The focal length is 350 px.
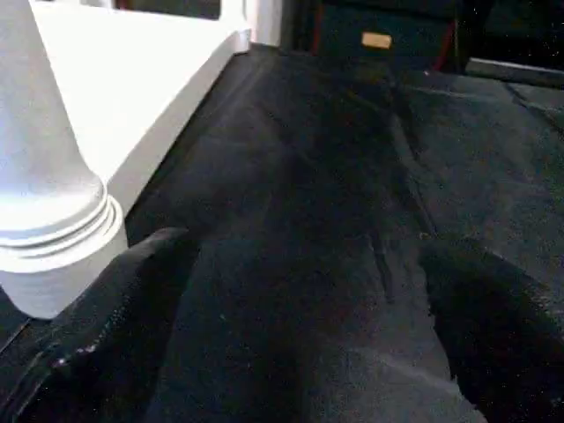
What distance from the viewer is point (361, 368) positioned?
0.567ft

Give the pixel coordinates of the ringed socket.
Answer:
(53,238)

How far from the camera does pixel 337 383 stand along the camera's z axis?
6.53 inches

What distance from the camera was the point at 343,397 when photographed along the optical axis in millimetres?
160

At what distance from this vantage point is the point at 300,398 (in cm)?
15.9
